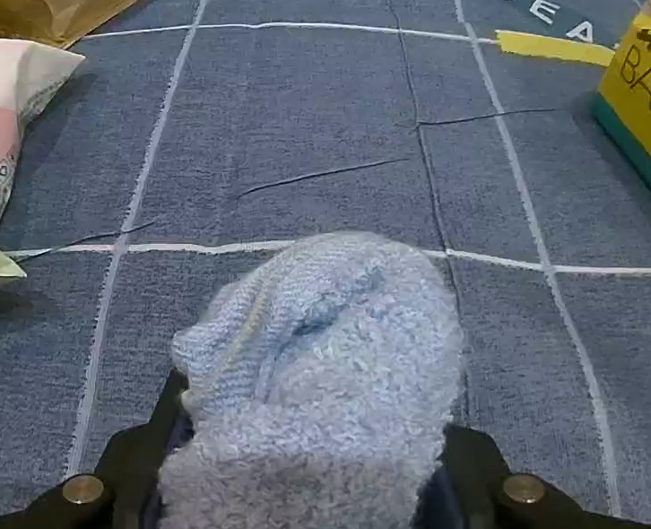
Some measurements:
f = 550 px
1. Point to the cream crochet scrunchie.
There isn't a cream crochet scrunchie in this view.
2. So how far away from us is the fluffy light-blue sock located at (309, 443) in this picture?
7.8 centimetres
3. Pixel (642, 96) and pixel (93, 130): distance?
19.5 centimetres
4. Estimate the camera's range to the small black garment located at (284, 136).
There isn't a small black garment in this view.
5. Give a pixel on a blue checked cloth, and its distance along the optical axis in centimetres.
(300, 66), 20.3 centimetres
